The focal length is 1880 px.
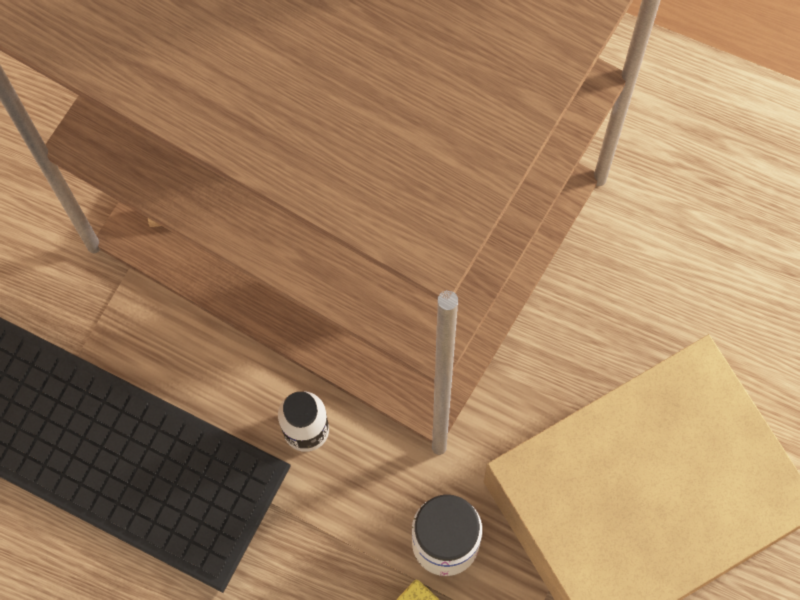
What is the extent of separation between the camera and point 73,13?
4.214 feet

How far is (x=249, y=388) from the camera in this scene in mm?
1743

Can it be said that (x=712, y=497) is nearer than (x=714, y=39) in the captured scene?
Yes

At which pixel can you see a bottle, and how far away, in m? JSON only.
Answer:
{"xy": [303, 421], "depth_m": 1.640}

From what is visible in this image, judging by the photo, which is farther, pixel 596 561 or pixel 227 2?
pixel 596 561

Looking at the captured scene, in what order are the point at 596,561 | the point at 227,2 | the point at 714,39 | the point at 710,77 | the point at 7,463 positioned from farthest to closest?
the point at 714,39
the point at 710,77
the point at 7,463
the point at 596,561
the point at 227,2

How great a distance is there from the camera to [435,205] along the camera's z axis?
124.6 cm

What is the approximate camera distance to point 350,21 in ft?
4.20

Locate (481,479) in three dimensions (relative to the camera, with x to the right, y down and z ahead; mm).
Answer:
(75, 164, 1719)

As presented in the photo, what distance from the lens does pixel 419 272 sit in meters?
1.23

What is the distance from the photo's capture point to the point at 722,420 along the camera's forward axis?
1634 mm

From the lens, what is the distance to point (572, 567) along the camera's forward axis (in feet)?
5.25

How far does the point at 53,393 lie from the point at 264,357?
0.644ft

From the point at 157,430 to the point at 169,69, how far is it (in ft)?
1.73

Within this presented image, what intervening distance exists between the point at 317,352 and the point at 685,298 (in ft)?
1.15

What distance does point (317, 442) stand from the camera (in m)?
1.70

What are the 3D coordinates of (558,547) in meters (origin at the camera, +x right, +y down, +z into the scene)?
(0.135, 0.211, 1.606)

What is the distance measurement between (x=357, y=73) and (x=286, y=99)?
0.05m
